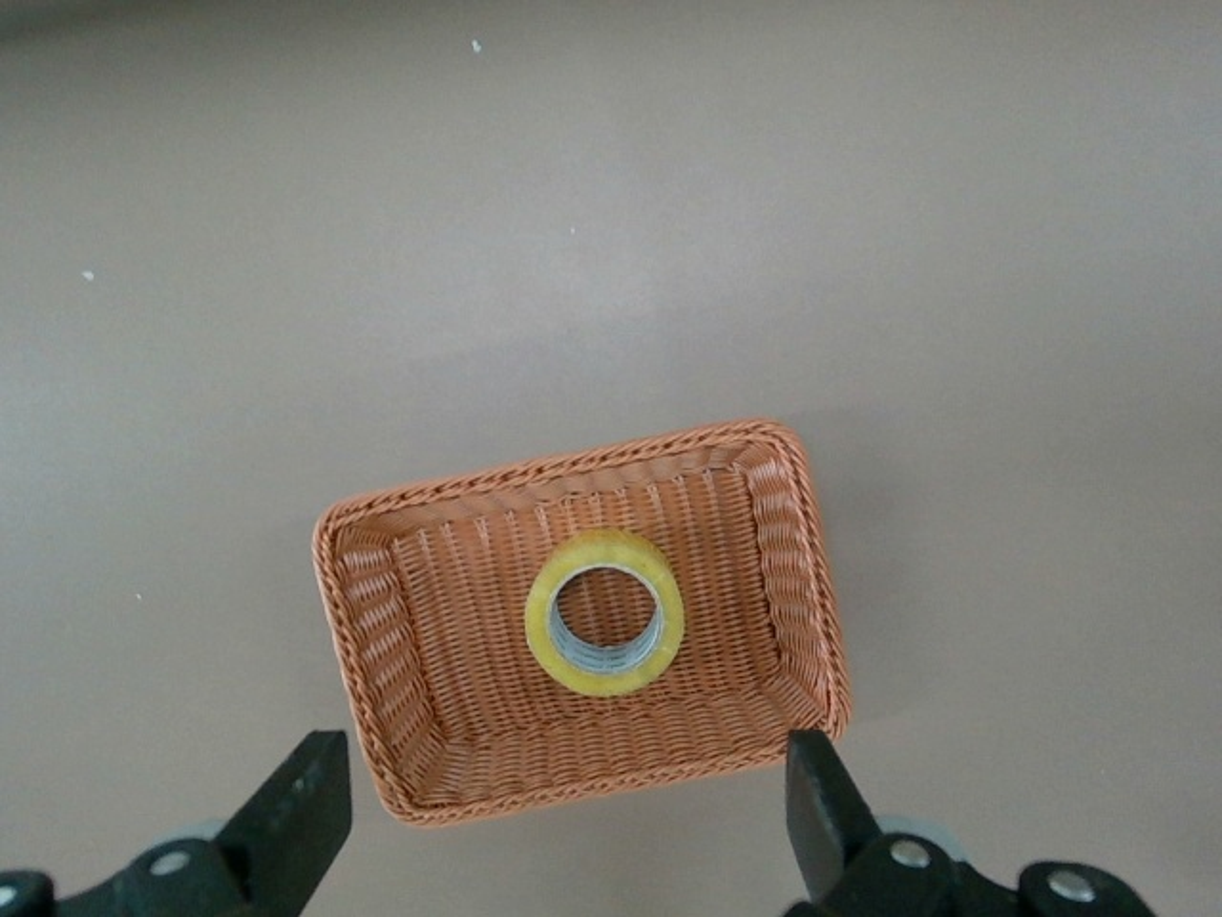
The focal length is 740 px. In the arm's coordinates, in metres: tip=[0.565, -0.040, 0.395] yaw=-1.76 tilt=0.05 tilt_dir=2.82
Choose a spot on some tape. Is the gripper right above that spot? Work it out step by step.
Tape: pixel (583, 667)
Where the gripper would land: (606, 482)
Offset right in the picture ≈ -0.019 m
Offset up in the picture ≈ -0.129 m
Picture right, in the arm's axes = (cos(yaw), sin(yaw)) = (cos(-1.76), sin(-1.76)) = (-0.188, -0.982)
Picture up, in the arm's axes = (-sin(yaw), cos(yaw)) = (0.982, -0.188)
Move = offset right × picture right + offset up × picture up = -0.019 × (-0.188, -0.982) + (-0.129) × (0.982, -0.188) = (-0.123, 0.043) m
New position = tip + move = (0.565, -0.040) + (-0.123, 0.043) = (0.442, 0.003) m
Distance to move = √((-0.123)² + 0.043²) = 0.130 m
Lined up (within 0.02 m)? 0.130 ≥ 0.02, so no
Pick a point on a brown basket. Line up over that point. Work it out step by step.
Brown basket: pixel (426, 564)
Where the gripper would land: (606, 482)
Offset right in the picture ≈ -0.137 m
Offset up in the picture ≈ -0.062 m
Picture right, in the arm's axes = (cos(yaw), sin(yaw)) = (cos(-1.76), sin(-1.76)) = (-0.188, -0.982)
Picture up, in the arm's axes = (-sin(yaw), cos(yaw)) = (0.982, -0.188)
Move = offset right × picture right + offset up × picture up = -0.137 × (-0.188, -0.982) + (-0.062) × (0.982, -0.188) = (-0.035, 0.146) m
New position = tip + move = (0.565, -0.040) + (-0.035, 0.146) = (0.530, 0.106) m
Distance to move = √((-0.035)² + 0.146²) = 0.150 m
Already lined up (within 0.02 m)? 0.150 ≥ 0.02, so no
